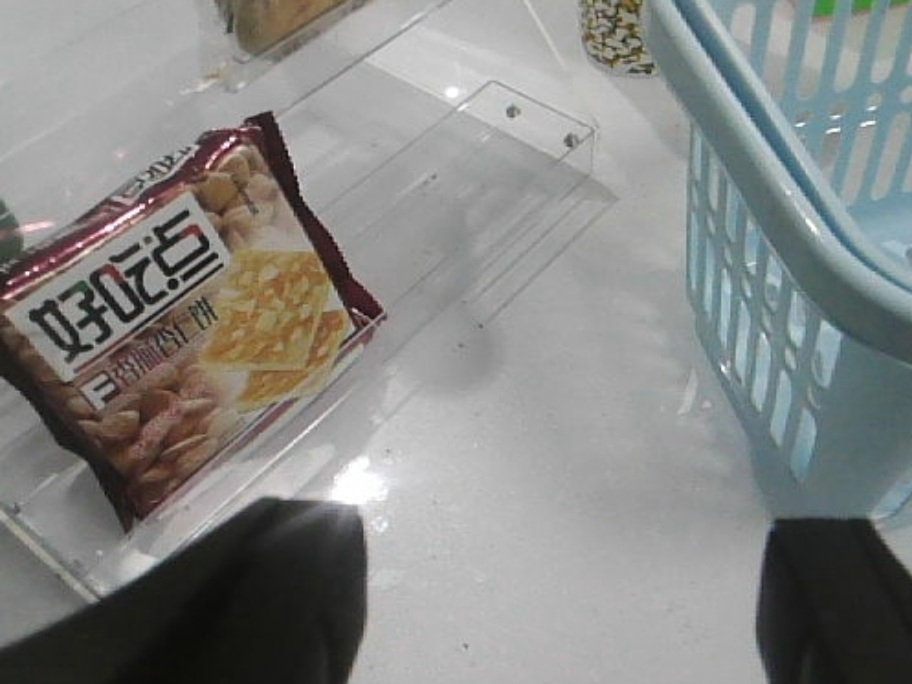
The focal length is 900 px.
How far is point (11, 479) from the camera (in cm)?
41.5
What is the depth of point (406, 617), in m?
0.38
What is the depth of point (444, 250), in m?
0.50
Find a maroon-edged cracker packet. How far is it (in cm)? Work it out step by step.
Location: (195, 307)
Edges: (40, 413), (316, 219)
Span in the image = √((316 − 40)² + (413 − 219)²) = 337 px
Real span ≈ 13.5 cm
Distance from the camera = focal length × real span ÷ span in the image = 900 × 13.5 ÷ 337 = 36.1 cm
